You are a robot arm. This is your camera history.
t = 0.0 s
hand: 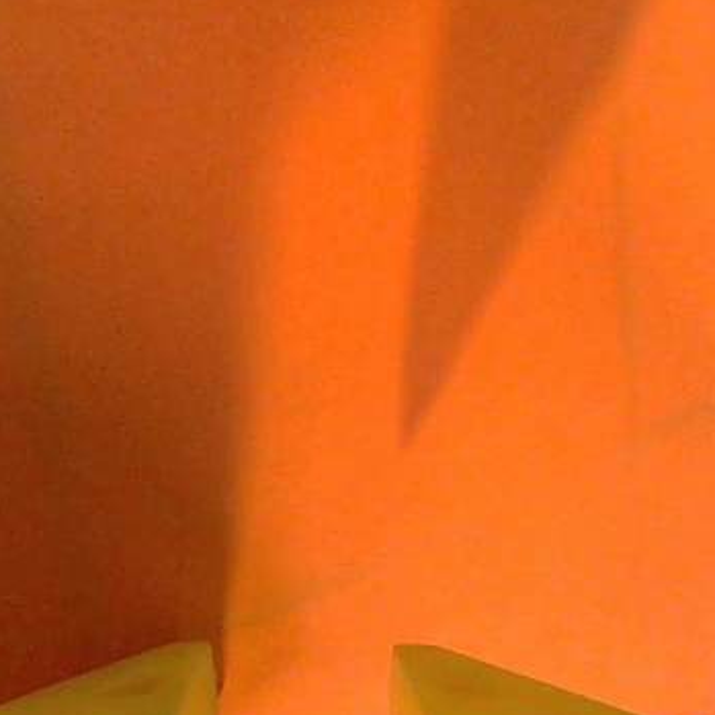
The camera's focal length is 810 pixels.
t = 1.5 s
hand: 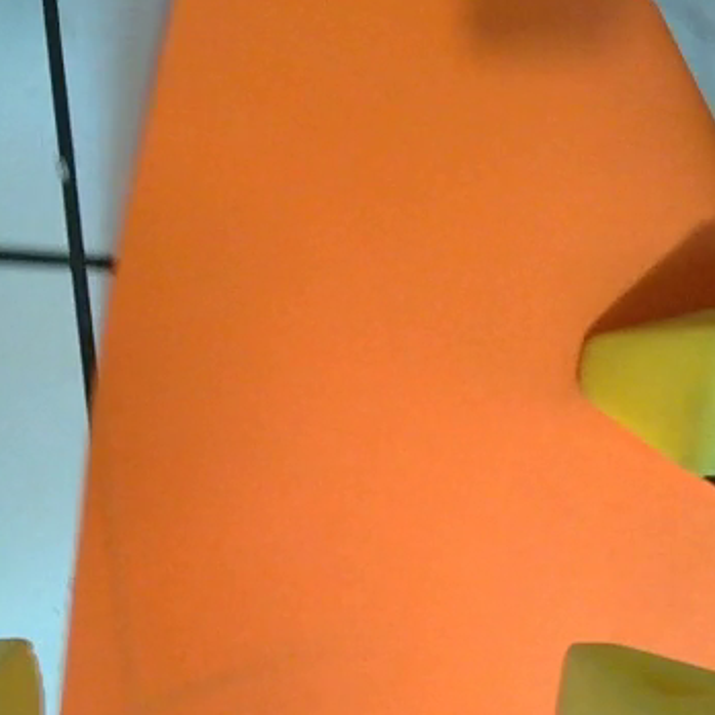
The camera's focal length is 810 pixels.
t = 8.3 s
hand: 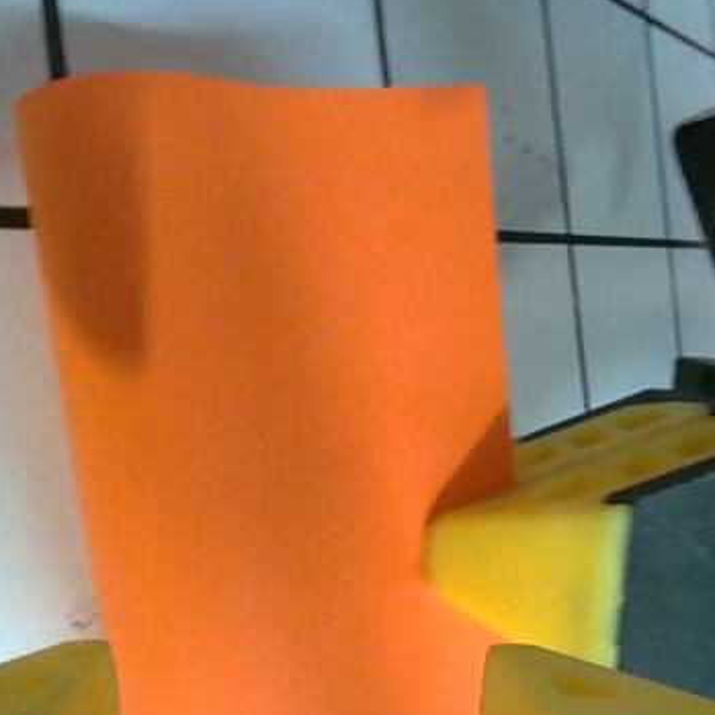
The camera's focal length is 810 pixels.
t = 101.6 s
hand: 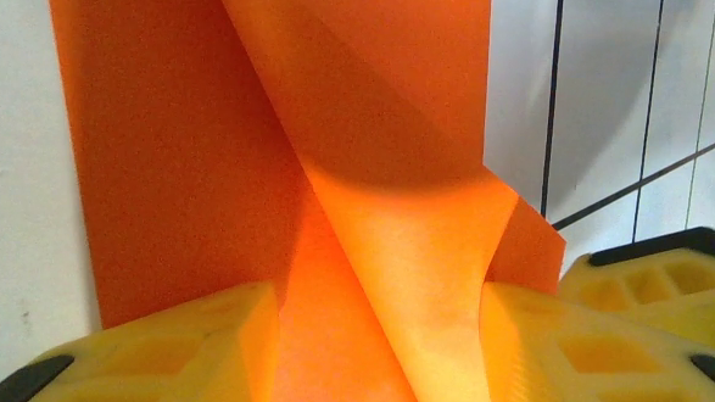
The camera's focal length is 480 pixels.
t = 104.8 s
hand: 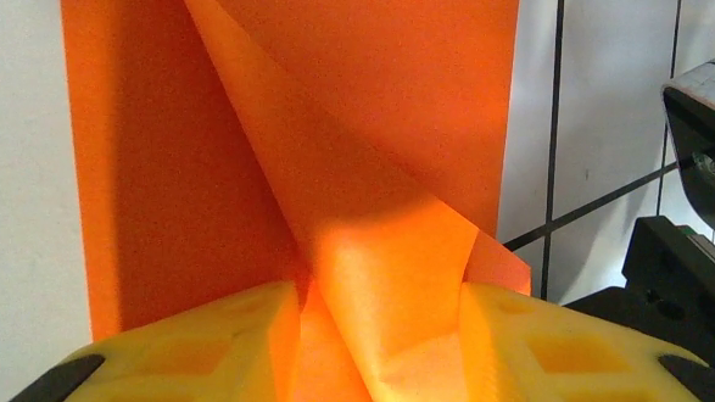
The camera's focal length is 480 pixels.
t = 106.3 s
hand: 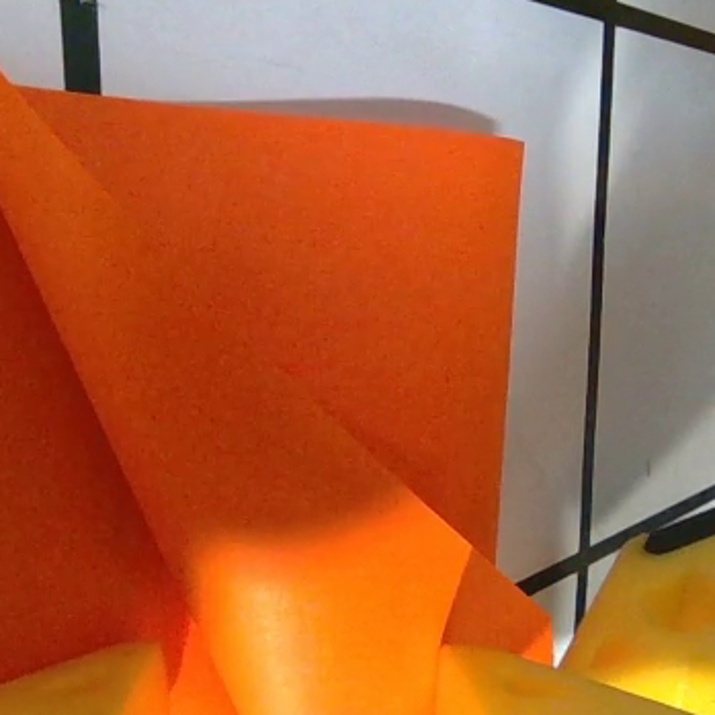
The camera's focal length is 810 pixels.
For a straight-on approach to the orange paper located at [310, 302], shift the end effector 0 centimeters right and 4 centimeters up.
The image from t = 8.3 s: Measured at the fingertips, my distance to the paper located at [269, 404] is 6 centimeters.
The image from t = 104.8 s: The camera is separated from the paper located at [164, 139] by 7 centimeters.
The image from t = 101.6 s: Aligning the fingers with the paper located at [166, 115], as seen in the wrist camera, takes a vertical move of 4 centimeters up.
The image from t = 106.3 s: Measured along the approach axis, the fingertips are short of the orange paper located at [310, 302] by 3 centimeters.
